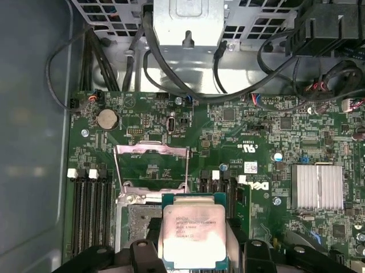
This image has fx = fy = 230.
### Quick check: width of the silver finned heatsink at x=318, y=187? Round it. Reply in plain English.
About 5 centimetres.

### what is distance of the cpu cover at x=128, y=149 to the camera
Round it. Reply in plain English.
Estimated at 23 centimetres.

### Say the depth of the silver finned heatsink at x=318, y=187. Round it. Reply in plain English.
About 21 centimetres.

